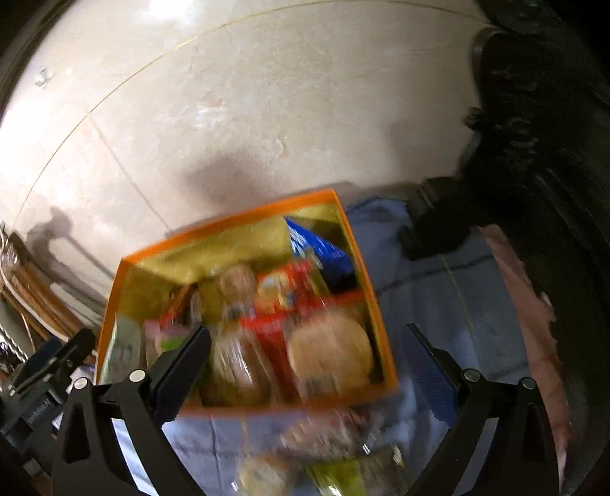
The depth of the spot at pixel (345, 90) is 22 cm.
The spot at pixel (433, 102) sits 22 cm from the camera.
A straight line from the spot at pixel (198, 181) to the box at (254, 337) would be 23 cm long.
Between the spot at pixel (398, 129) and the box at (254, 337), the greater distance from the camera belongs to the spot at pixel (398, 129).
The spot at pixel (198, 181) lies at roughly 30 cm from the camera.
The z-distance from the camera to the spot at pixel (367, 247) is 35 cm.
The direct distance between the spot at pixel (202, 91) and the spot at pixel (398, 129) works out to 25 cm.
